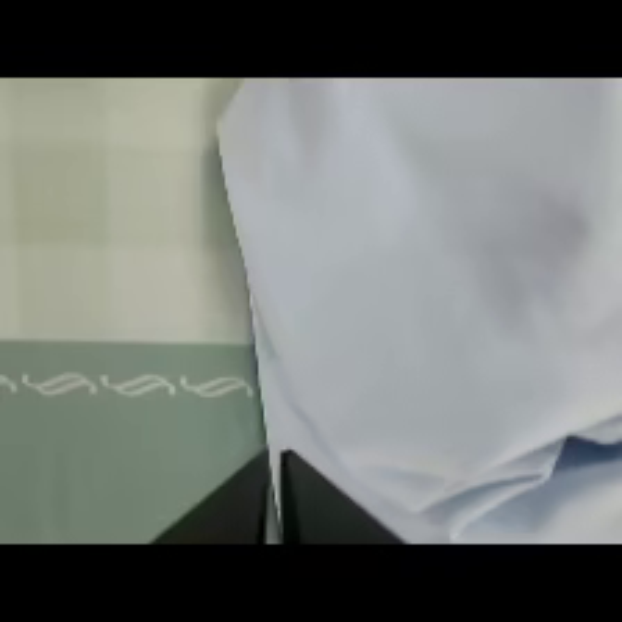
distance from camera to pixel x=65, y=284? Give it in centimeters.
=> 28.4 cm.
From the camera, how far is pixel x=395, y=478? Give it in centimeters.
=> 25.9 cm.
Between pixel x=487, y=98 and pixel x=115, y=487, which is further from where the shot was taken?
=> Pixel x=115, y=487.
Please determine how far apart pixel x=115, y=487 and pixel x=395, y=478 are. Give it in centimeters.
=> 12.9 cm.
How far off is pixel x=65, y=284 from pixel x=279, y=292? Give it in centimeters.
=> 9.7 cm.
